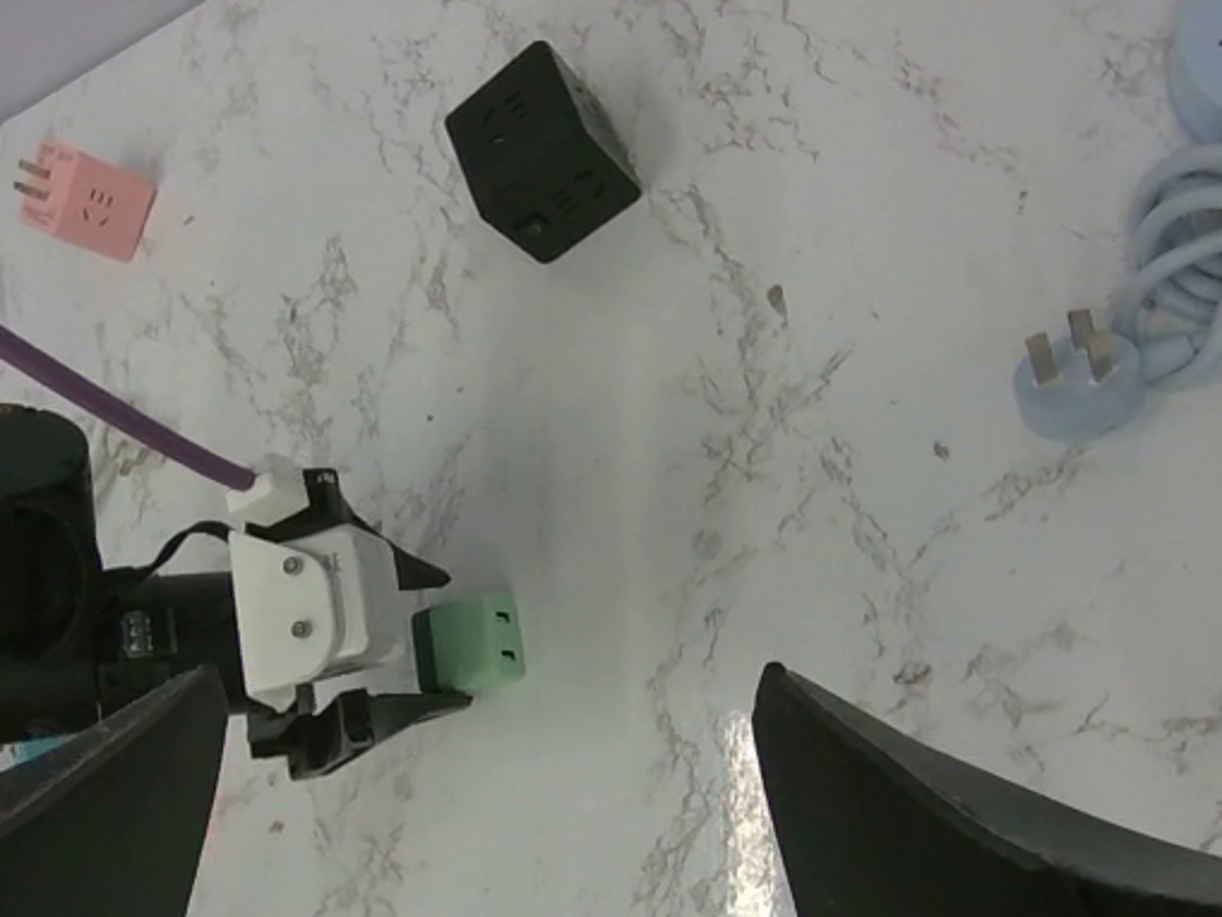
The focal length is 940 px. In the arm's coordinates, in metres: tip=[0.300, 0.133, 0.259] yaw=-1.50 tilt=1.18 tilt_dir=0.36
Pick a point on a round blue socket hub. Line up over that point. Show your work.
Round blue socket hub: at (1220, 56)
Where the gripper would land: (877, 732)
Gap right in the image ≈ 0.130 m
Gap up in the image ≈ 0.201 m
Image right, in the arm's axes = (cos(yaw), sin(yaw)) = (cos(-1.50), sin(-1.50)) = (0.071, -0.997)
Image up, in the arm's axes = (-sin(yaw), cos(yaw)) = (0.997, 0.071)
Move = gap right × image right + gap up × image up = 0.130 × (0.071, -0.997) + 0.201 × (0.997, 0.071) = (0.210, -0.115) m
New position = tip + move = (0.300, 0.133) + (0.210, -0.115) = (0.510, 0.018) m
Distance to move = √(0.210² + (-0.115)²) = 0.239 m
Lined up before moving (within 0.02 m)? 0.239 ≥ 0.02, so no
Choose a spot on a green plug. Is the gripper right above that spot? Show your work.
Green plug: at (469, 644)
Where the gripper would land: (877, 732)
Gap right in the image ≈ -0.165 m
Gap up in the image ≈ 0.044 m
Image right, in the arm's axes = (cos(yaw), sin(yaw)) = (cos(-1.50), sin(-1.50)) = (0.071, -0.997)
Image up, in the arm's axes = (-sin(yaw), cos(yaw)) = (0.997, 0.071)
Move = gap right × image right + gap up × image up = -0.165 × (0.071, -0.997) + 0.044 × (0.997, 0.071) = (0.032, 0.168) m
New position = tip + move = (0.300, 0.133) + (0.032, 0.168) = (0.332, 0.301) m
Distance to move = √(0.032² + 0.168²) = 0.171 m
Lined up (within 0.02 m)? 0.171 ≥ 0.02, so no
